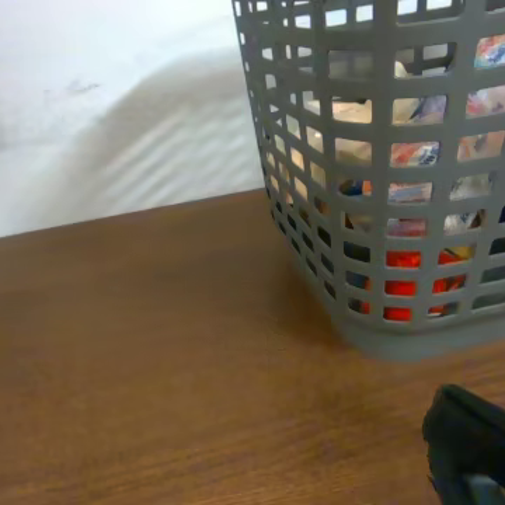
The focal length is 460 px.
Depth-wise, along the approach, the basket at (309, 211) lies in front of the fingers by 23.0 centimetres.
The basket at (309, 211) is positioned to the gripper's right.
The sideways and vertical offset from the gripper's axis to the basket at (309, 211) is 7.9 centimetres right and 4.2 centimetres down.
